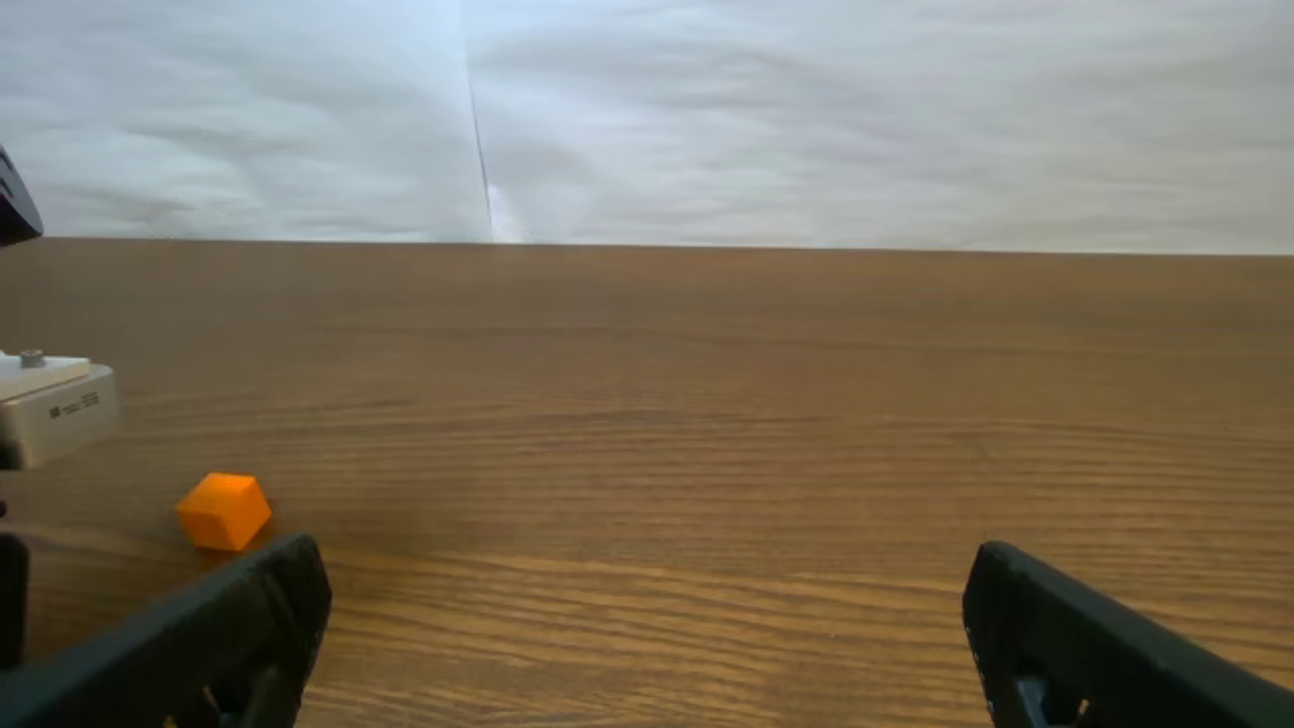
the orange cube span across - 4.3 centimetres
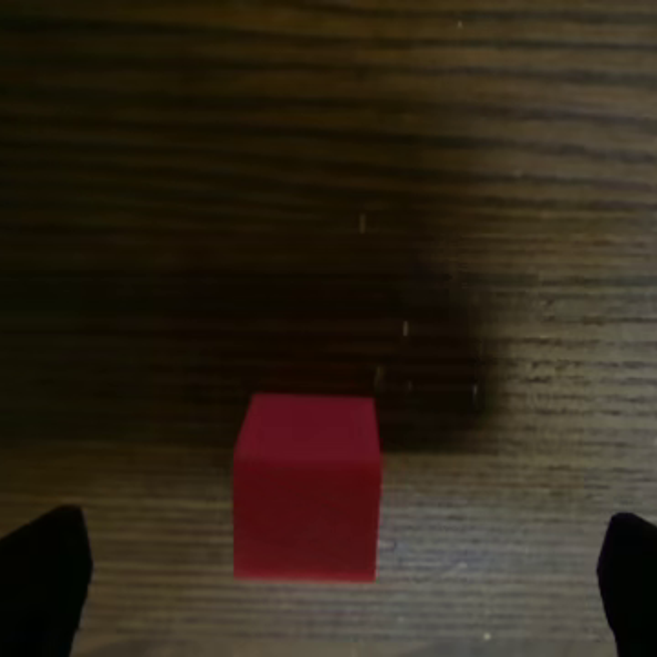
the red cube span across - 2.4 centimetres
